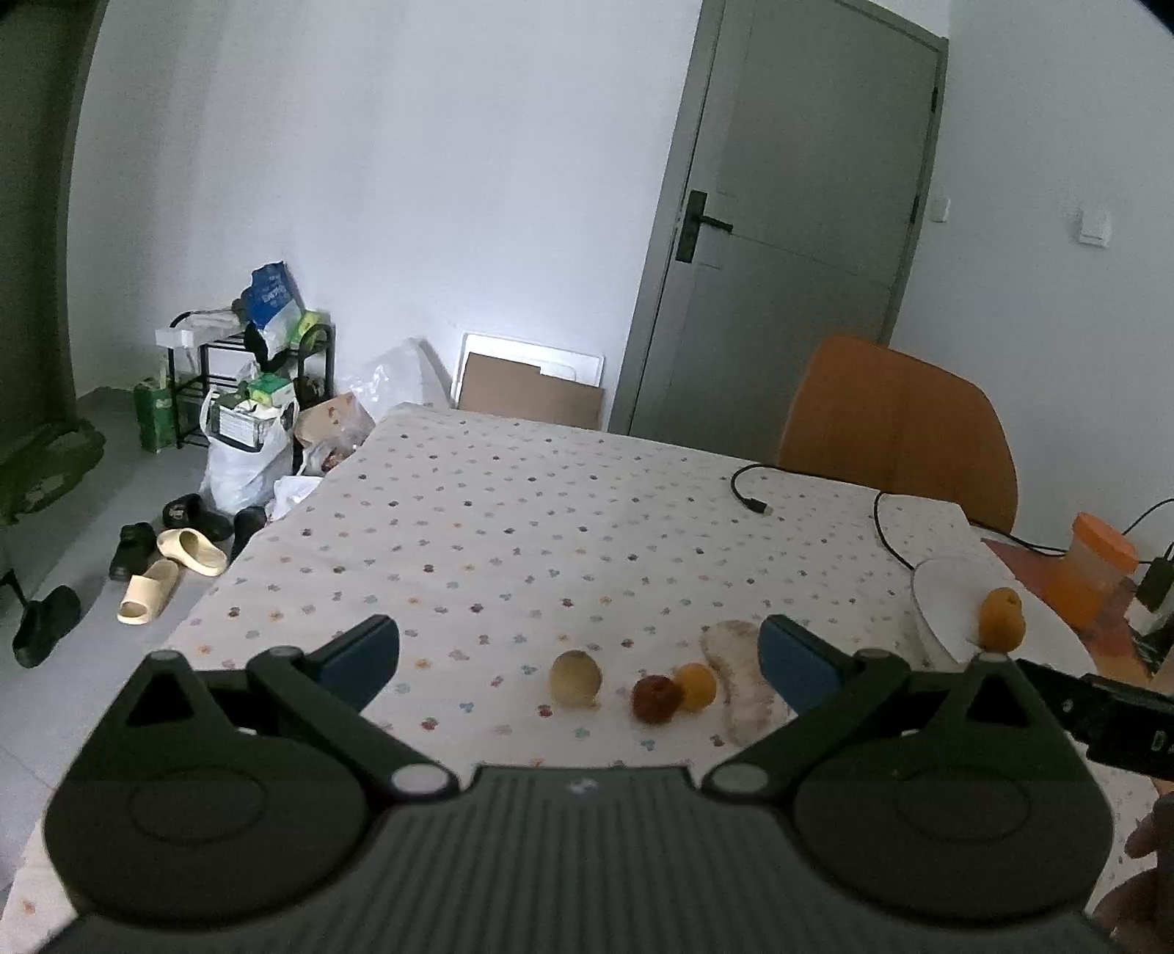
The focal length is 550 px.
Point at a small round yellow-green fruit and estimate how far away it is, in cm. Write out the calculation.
Position in the image: (577, 677)
Edge pixels: (549, 678), (602, 678)
Size in the image = 602 - 549 = 53 px
Physical size ≈ 2.5 cm
Distance = focal length × physical size / size in the image = 550 × 2.5 / 53 = 25.9 cm
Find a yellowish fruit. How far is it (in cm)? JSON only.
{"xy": [1000, 614], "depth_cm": 32.9}
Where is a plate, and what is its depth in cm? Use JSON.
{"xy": [952, 588], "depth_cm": 37.8}
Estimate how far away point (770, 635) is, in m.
0.123
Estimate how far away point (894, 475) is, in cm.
78.1
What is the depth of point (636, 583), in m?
0.356
